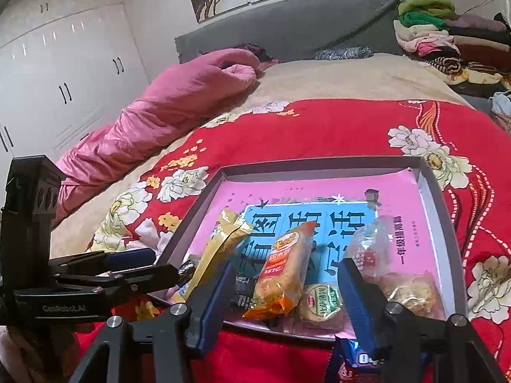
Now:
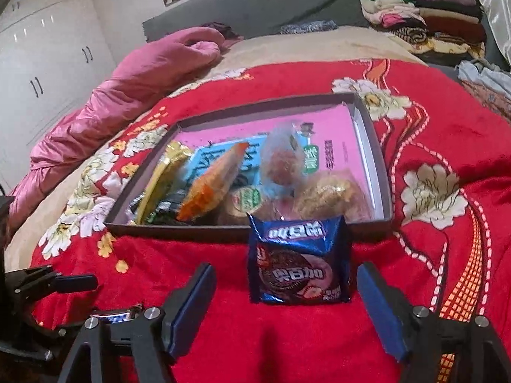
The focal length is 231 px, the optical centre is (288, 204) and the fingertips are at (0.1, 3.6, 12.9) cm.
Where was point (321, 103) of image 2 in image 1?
[386, 166]
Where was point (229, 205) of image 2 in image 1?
[302, 306]
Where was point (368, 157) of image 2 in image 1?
[439, 245]
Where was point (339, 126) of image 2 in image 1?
[406, 198]
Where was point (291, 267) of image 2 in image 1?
out of view
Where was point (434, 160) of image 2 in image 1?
[501, 251]
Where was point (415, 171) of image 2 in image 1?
[482, 262]
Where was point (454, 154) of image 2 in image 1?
out of view
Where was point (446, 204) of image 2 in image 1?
[502, 289]
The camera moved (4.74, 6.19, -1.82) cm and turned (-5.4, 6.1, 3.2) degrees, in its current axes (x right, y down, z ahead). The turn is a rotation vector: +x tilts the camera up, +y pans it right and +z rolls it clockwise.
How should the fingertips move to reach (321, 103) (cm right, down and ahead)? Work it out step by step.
In image 1: (386, 166)
Lens distortion: too large to triangulate
Depth by eye ≈ 31.0 cm
Right of the camera ≈ 4.8 cm
Down from the camera ≈ -14.6 cm
From the fingertips = (right, down, depth) - fingertips = (4.8, -14.6, 31.0) - (0.1, 3.6, 12.9) = (4.7, -18.2, 18.1) cm
Between the fingers? no
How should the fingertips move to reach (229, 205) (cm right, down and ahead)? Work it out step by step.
In image 1: (302, 306)
Lens distortion: too large to triangulate
Depth by eye ≈ 19.0 cm
Right of the camera = (x - centre x) · depth / focal length = (229 - 288) · 19.0 / 231 = -4.9 cm
Down from the camera = (y - centre y) · depth / focal length = (205 - 204) · 19.0 / 231 = 0.1 cm
From the fingertips = (right, down, depth) - fingertips = (-4.9, 0.1, 19.0) - (0.1, 3.6, 12.9) = (-5.0, -3.5, 6.1) cm
Between the fingers? no
